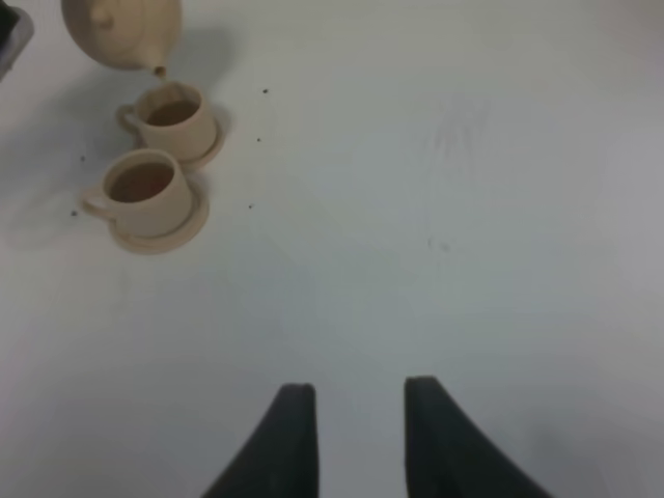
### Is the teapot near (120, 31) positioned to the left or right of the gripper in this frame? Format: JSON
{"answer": "left"}

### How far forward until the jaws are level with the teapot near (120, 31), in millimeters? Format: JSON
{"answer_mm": 344}

